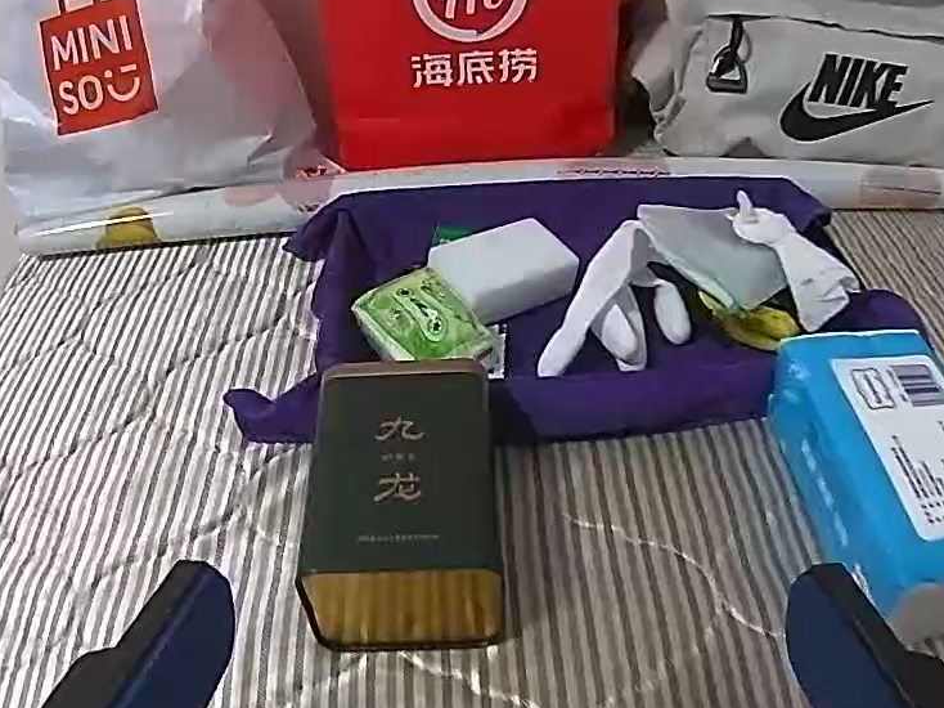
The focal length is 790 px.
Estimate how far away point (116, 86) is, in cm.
48.5
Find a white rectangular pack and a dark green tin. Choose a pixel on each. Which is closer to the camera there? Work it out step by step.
White rectangular pack: pixel (506, 264), depth ~ 47.1 cm
Dark green tin: pixel (403, 502), depth ~ 30.7 cm
Compare the depths: 30.7 < 47.1
Closer to the camera: dark green tin
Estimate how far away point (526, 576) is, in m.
0.356
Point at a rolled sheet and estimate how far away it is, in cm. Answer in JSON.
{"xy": [911, 189], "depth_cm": 58.9}
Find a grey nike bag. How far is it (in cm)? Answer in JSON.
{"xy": [821, 65], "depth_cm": 56.9}
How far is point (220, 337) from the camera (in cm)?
48.4
